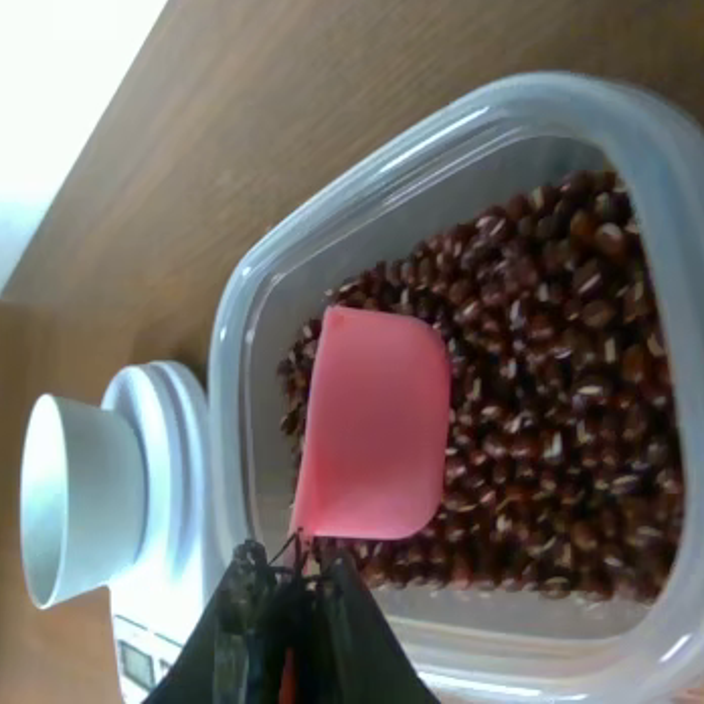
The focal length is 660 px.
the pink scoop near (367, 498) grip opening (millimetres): 24
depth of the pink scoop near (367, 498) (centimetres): 10.5
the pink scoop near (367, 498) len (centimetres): 3.7
